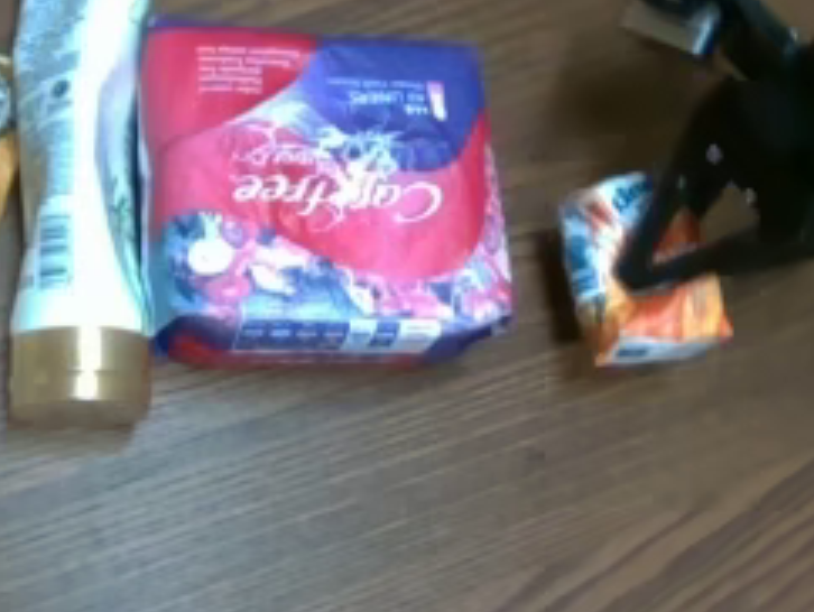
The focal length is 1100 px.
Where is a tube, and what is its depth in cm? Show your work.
Pixel: (79, 327)
Opposite edges: (21, 147), (135, 152)
Size in pixels = sqrt((135 - 21)**2 + (152 - 147)**2) = 114 px
Physical size ~ 4.0 cm
Depth = focal length * physical size / size in pixels = 1100 * 4.0 / 114 = 38.6 cm
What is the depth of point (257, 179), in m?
0.385
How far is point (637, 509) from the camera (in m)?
0.444
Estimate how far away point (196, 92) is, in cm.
39.4
